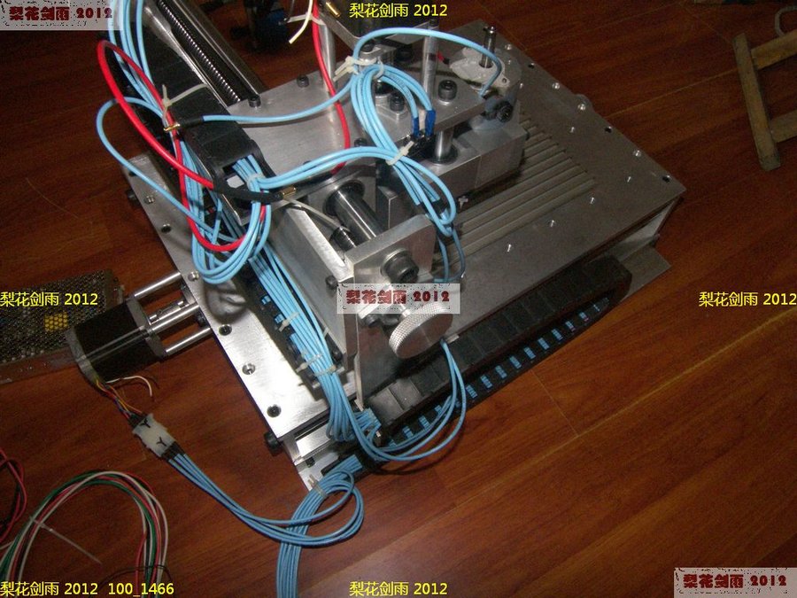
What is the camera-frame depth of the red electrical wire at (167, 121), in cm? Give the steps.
Edge pixels: (104, 41), (229, 252)
Real size parallel to the image plane ≈ 15.1 cm
Size in the image = sqrt((229 - 104)^2 + (252 - 41)^2) = 245 px
Focal length ≈ 600 px
Distance = focal length * real size / size in the image = 600 * 15.1 / 245 = 37.0 cm
